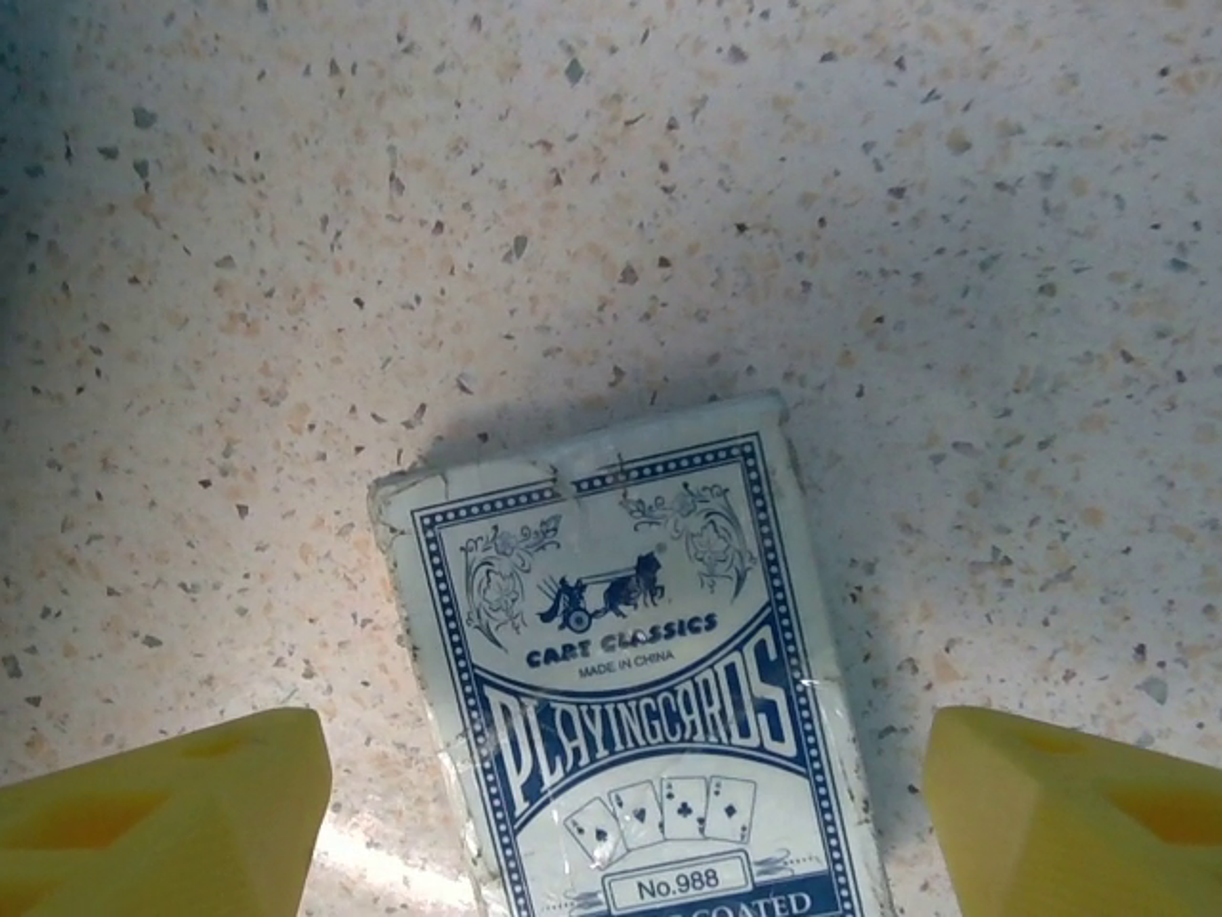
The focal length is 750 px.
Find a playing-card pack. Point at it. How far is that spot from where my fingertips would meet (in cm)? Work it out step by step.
Where the fingertips would meet: pixel (624, 744), depth ≈ 9.3 cm
Playing-card pack: pixel (613, 600), depth ≈ 11.6 cm
Ahead = object depth - fingertip depth = 11.6 - 9.3 = 2.3 cm
Right of the fingertips ≈ -0.1 cm
Down from the fingertips ≈ -1.4 cm
Total distance = √(ahead² + right² + down²) = √(2.3² + (-0.1)² + (-1.4)²) = 2.7 cm
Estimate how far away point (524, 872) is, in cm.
11.9
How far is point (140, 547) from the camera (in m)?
0.14
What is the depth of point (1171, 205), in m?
0.13
